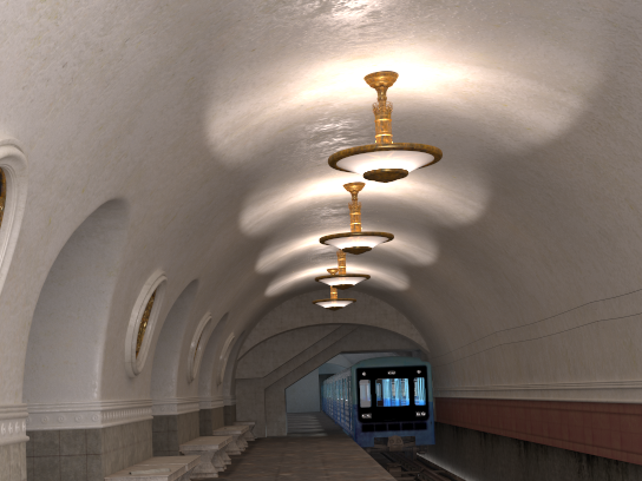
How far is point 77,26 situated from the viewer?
217 inches

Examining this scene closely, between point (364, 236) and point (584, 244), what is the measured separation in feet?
9.97

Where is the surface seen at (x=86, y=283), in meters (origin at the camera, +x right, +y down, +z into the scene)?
(-2.15, 0.39, 9.53)

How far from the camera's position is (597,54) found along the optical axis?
7968 mm

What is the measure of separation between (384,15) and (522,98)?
6.72 feet

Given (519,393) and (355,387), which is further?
(355,387)

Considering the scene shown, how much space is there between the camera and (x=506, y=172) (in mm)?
11846

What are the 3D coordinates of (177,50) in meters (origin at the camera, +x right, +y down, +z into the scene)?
(-0.94, -1.24, 6.92)

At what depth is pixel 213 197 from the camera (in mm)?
11375

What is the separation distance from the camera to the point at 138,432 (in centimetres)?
1183

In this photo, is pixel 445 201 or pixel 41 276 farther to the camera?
pixel 445 201

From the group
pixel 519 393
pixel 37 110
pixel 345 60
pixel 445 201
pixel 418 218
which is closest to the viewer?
pixel 37 110

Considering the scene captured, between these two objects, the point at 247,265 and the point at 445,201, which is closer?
the point at 445,201

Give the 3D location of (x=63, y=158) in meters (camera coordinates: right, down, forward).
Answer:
(-1.62, -0.51, 6.56)

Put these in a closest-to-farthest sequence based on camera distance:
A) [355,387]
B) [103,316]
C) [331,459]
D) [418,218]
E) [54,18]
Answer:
[54,18], [103,316], [418,218], [331,459], [355,387]

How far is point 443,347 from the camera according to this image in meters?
25.6

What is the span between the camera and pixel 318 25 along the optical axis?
7.88 metres

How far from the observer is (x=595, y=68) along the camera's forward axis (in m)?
8.21

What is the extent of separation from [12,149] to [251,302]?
17.6 metres

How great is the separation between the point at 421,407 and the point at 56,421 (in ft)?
63.2

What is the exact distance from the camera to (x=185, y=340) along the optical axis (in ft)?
52.3

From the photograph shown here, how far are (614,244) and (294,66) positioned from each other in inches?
168

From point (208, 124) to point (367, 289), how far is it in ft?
61.5
